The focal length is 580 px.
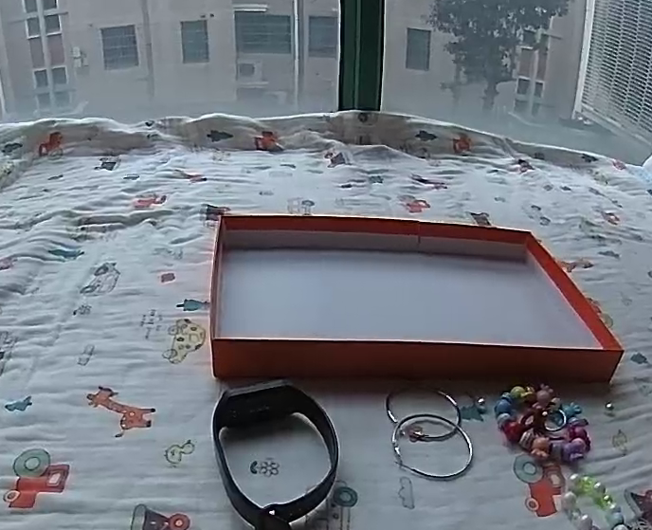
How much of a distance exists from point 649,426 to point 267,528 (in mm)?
297

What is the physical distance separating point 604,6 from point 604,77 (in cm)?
12.1

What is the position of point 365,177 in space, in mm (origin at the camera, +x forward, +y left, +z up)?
(707, -50, 107)

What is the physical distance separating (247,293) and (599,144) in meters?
0.747

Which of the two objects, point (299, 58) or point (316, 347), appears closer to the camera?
point (316, 347)

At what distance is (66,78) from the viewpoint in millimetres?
730

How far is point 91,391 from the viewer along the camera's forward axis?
0.350 m

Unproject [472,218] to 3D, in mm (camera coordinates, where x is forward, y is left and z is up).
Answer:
(651, -167, 58)

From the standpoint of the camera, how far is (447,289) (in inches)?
19.71

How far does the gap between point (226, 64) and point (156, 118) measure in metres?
0.124

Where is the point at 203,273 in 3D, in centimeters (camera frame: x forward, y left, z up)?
(49.2, 10.4, -0.7)

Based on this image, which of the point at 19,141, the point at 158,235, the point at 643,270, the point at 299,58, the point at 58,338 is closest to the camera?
the point at 58,338

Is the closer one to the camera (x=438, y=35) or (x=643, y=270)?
(x=643, y=270)

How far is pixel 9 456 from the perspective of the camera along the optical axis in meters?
0.290

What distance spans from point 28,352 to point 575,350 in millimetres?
397

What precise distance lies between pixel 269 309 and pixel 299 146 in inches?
14.95

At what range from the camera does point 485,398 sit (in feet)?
1.248

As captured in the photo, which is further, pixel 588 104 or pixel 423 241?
pixel 588 104

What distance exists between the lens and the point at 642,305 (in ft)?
1.758

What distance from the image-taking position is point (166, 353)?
39.2 centimetres

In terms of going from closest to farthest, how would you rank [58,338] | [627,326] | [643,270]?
[58,338] → [627,326] → [643,270]

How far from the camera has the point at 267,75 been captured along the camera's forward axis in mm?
789

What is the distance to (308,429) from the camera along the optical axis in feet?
1.107
